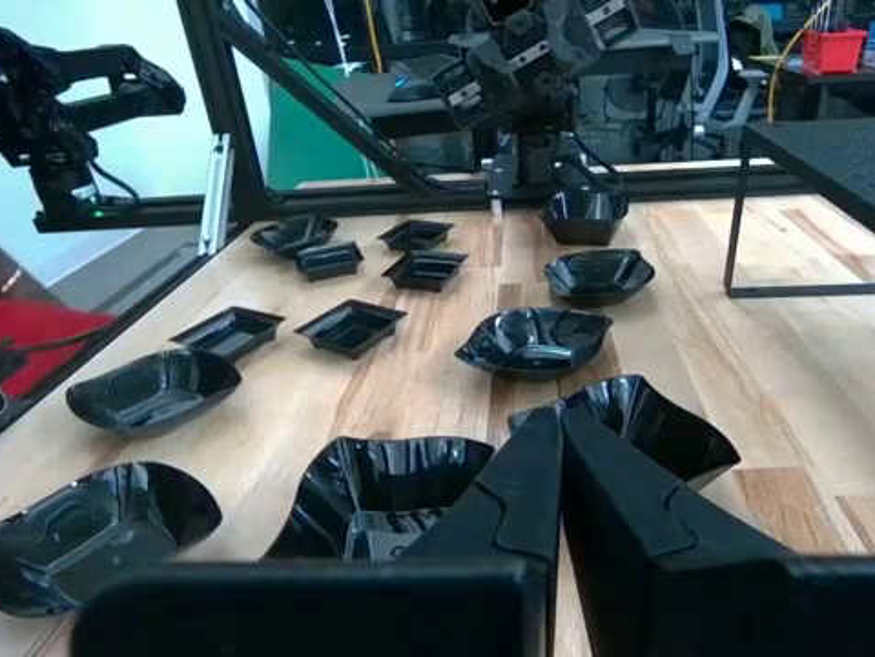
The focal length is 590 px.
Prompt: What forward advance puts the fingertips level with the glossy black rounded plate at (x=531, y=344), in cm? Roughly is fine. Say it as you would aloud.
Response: Twenty-eight centimetres

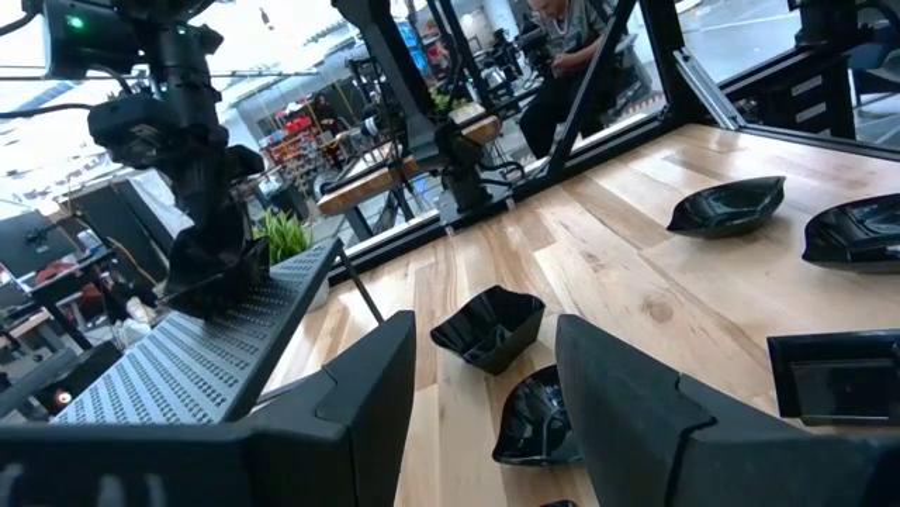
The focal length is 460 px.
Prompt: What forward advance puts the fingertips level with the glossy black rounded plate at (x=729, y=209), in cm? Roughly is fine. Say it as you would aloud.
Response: Thirty-one centimetres

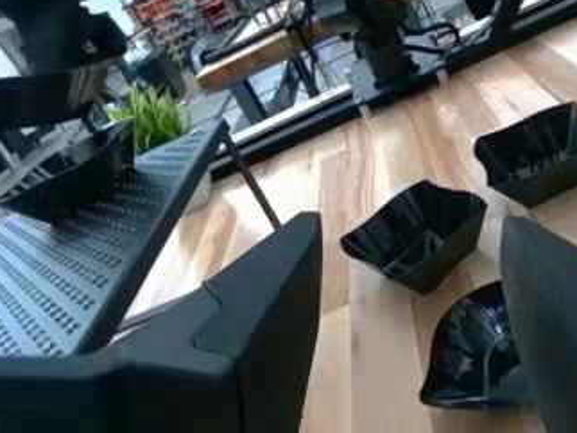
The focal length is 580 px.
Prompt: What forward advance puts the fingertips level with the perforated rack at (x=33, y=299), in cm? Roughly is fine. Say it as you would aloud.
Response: Eighteen centimetres

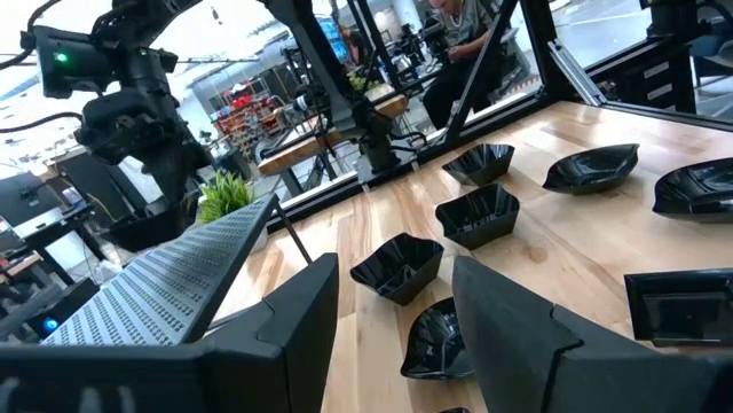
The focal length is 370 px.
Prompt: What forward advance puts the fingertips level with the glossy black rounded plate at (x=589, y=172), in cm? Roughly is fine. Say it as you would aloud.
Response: Thirty-one centimetres

